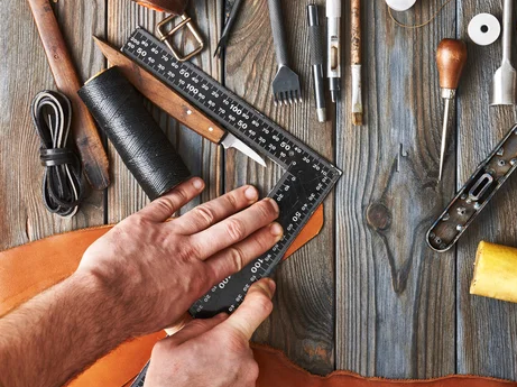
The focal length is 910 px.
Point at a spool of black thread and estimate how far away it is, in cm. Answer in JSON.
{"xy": [134, 132], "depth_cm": 71.1}
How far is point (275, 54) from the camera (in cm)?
73.7
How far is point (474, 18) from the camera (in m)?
0.73
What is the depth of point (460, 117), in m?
0.73
